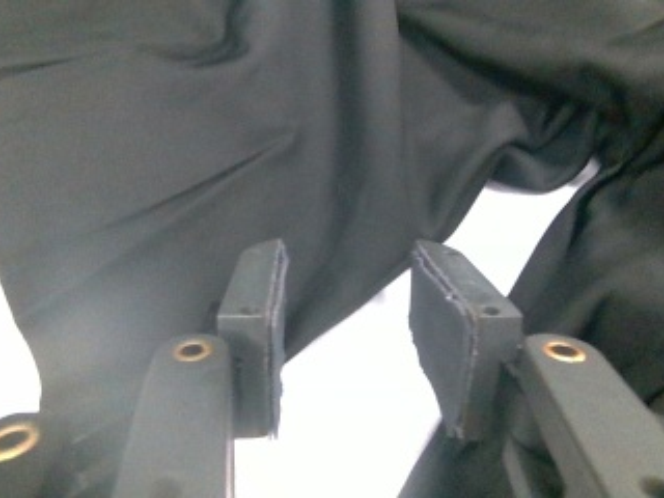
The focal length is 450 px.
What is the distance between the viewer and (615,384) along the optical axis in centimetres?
6.1

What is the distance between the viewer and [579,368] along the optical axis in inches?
2.49

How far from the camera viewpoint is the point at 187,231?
0.12 metres

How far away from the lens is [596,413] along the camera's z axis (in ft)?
0.18

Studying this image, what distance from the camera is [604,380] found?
61mm

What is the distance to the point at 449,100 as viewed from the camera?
16.0 cm

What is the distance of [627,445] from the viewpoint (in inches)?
2.05

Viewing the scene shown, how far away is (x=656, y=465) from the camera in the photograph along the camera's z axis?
1.98 inches

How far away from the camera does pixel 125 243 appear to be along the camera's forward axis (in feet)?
0.37
